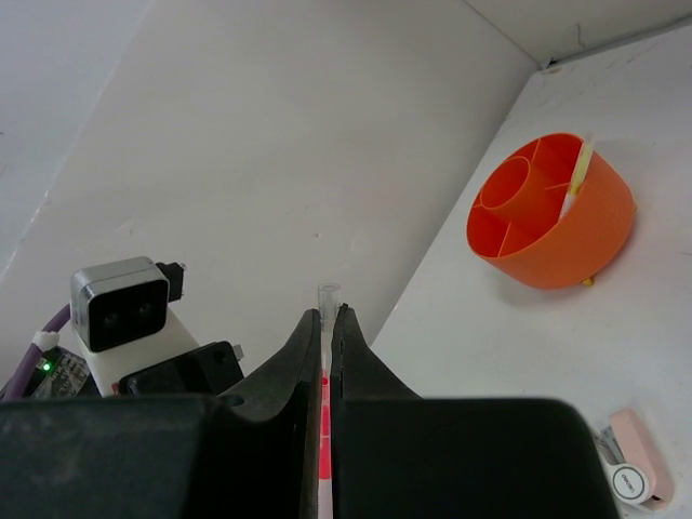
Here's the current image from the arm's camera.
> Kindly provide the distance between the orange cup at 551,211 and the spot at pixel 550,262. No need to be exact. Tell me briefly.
Roughly 52 millimetres in a straight line.
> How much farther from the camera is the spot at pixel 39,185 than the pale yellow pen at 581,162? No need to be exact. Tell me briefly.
245 millimetres more distance.
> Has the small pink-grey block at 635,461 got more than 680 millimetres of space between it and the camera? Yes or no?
no
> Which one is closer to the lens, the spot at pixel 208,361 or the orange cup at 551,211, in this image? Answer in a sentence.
The nearer one is the spot at pixel 208,361.
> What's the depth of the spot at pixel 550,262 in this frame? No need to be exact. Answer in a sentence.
The spot at pixel 550,262 sits about 398 millimetres away.
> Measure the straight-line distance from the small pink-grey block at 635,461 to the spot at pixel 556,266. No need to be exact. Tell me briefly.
172 millimetres or so.
